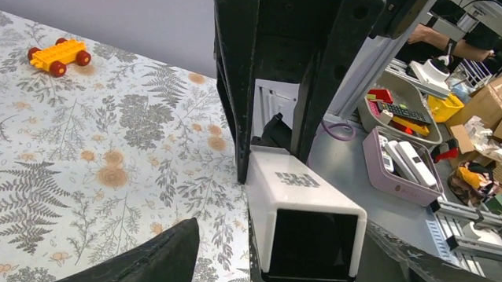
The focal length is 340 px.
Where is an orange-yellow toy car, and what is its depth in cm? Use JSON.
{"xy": [49, 60], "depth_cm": 61.9}
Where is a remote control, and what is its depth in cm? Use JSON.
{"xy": [416, 117], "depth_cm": 103.3}
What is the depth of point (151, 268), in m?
0.091
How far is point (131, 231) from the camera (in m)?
0.504
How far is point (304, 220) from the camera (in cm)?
10.1
